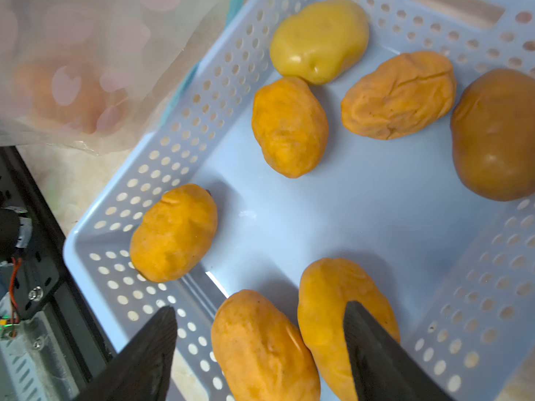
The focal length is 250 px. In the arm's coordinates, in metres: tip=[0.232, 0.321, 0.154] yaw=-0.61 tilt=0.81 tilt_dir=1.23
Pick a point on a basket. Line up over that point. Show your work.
Basket: at (393, 214)
Spot straight below the gripper: (297, 292)
Error right in the image ≈ 0.078 m
Error up in the image ≈ 0.056 m
Image right, in the arm's axes = (cos(yaw), sin(yaw)) = (cos(-0.61), sin(-0.61)) = (0.820, -0.573)
Image up, in the arm's axes = (-sin(yaw), cos(yaw)) = (0.573, 0.820)
Move = error right * image right + error up * image up = 0.078 * (0.820, -0.573) + 0.056 * (0.573, 0.820) = (0.096, 0.001) m
Goal = tip + move = (0.232, 0.321) + (0.096, 0.001) = (0.328, 0.322) m
Distance to move = sqrt(0.096^2 + 0.001^2) = 0.096 m
Already lined up (within 0.02 m)? 0.096 >= 0.02, so no
